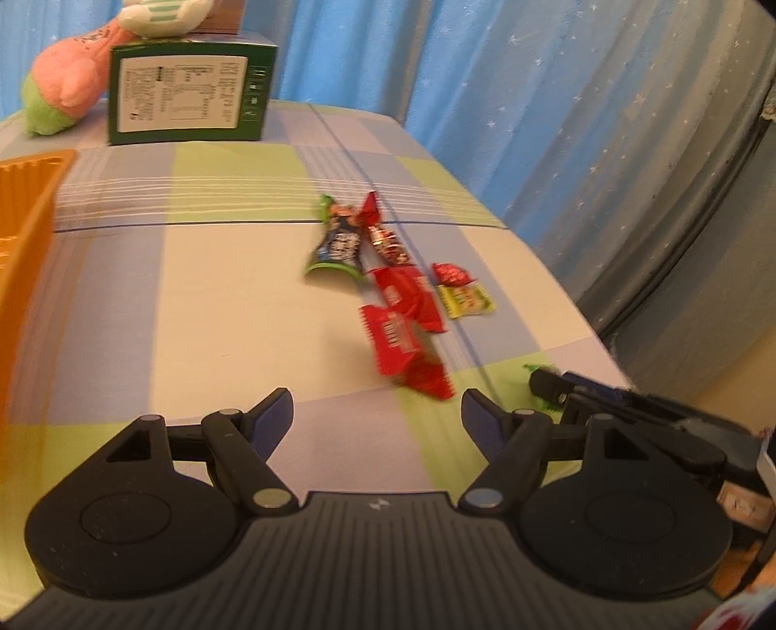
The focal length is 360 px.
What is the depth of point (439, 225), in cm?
38.4
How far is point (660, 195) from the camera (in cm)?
80.5
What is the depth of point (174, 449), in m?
0.082
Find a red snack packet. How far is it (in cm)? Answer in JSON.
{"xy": [405, 355], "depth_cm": 19.3}
